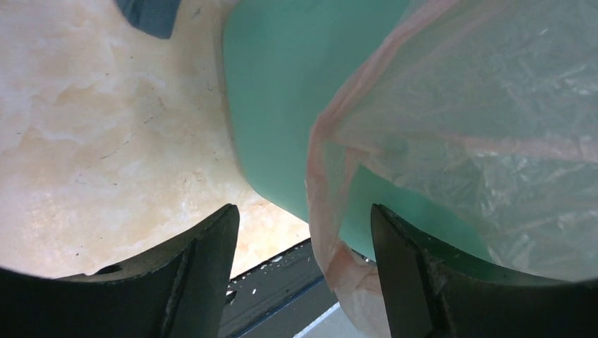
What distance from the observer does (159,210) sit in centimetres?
22.9

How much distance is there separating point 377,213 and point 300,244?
0.771 feet

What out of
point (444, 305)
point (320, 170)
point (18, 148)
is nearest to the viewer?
point (444, 305)

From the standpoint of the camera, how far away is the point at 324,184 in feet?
0.470

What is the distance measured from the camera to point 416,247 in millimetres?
88

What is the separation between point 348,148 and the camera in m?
0.130

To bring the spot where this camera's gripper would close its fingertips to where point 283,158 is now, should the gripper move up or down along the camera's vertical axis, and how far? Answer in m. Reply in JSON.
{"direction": "up", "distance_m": 0.026}

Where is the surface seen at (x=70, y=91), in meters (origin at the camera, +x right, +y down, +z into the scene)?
(-0.137, -0.046, 0.177)

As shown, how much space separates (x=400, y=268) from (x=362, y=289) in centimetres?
5.8

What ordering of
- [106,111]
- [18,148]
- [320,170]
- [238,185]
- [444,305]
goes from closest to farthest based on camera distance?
[444,305], [320,170], [18,148], [106,111], [238,185]

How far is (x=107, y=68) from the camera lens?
187 mm

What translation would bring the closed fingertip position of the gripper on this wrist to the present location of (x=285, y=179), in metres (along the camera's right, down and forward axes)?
(-0.013, -0.012, 0.061)

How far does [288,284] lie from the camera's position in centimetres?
34.5

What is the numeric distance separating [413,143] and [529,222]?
4.6 centimetres

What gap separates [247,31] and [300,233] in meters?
0.223

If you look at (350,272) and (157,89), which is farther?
(157,89)

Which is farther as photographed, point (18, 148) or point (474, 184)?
point (18, 148)

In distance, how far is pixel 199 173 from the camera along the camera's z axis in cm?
24.5

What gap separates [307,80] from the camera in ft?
0.540

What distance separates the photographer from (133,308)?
59 millimetres

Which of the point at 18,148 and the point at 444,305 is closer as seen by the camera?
the point at 444,305

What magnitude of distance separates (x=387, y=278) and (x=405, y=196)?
0.109ft

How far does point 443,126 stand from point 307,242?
273 millimetres

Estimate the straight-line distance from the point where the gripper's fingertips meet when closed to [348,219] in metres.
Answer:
0.023

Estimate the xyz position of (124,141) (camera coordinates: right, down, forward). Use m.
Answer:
(-0.120, -0.019, 0.203)

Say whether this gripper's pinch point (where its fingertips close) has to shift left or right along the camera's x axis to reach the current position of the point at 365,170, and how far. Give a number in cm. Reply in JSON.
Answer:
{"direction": "right", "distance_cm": 2.7}

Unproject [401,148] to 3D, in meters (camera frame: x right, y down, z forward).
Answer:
(0.038, -0.008, 0.117)
